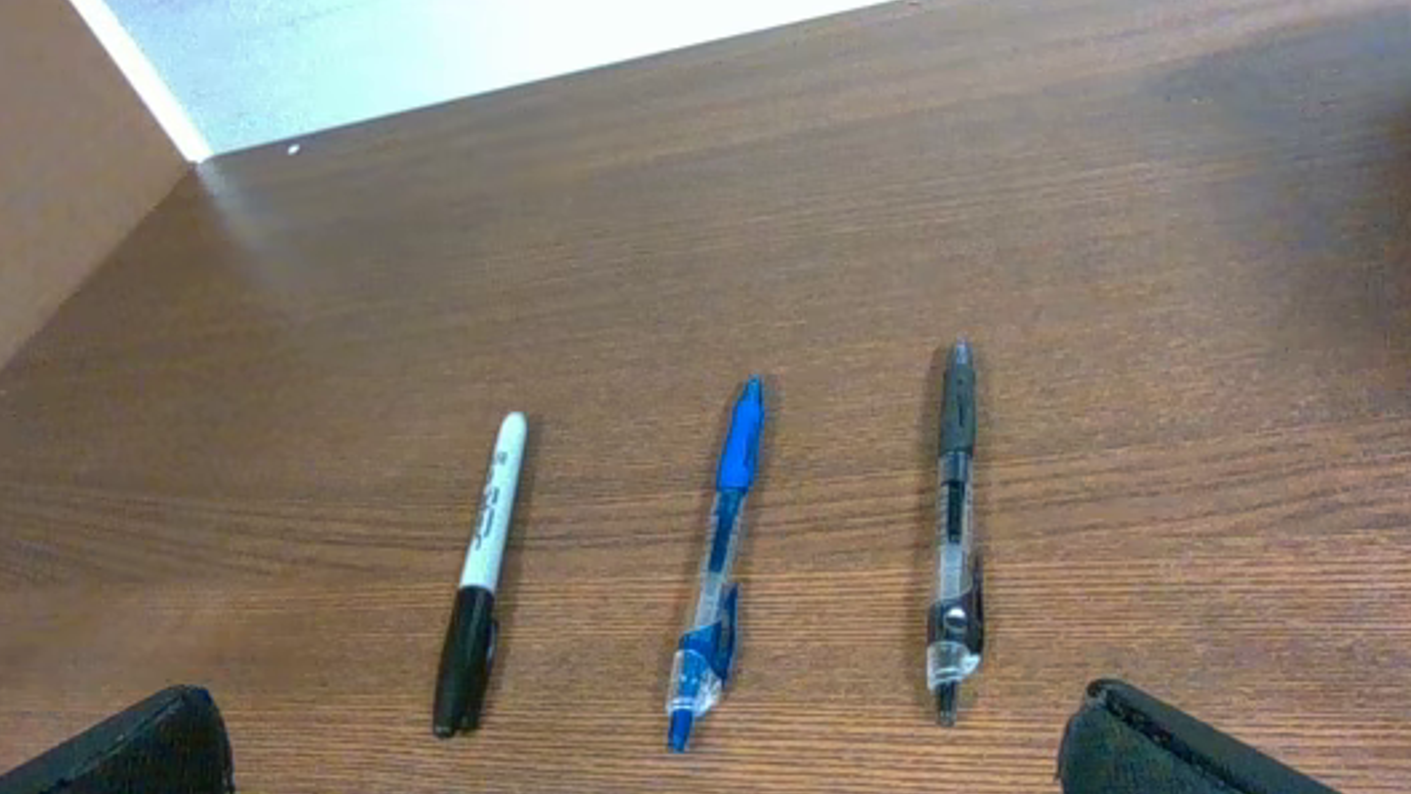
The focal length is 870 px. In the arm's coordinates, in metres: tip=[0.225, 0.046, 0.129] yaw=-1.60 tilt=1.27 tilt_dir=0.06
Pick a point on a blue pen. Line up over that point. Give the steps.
Blue pen: at (701, 667)
Going straight down, the gripper lands: below the image
Offset right in the image ≈ -0.025 m
Offset up in the image ≈ 0.085 m
Image right, in the arm's axes = (cos(yaw), sin(yaw)) = (cos(-1.60), sin(-1.60)) = (-0.029, -1.000)
Image up, in the arm's axes = (-sin(yaw), cos(yaw)) = (1.000, -0.029)
Move = offset right × image right + offset up × image up = -0.025 × (-0.029, -1.000) + 0.085 × (1.000, -0.029) = (0.086, 0.023) m
New position = tip + move = (0.225, 0.046) + (0.086, 0.023) = (0.311, 0.069) m
Distance to move = √(0.086² + 0.023²) = 0.089 m
Lined up before the move (within 0.02 m)? 0.089 ≥ 0.02, so no
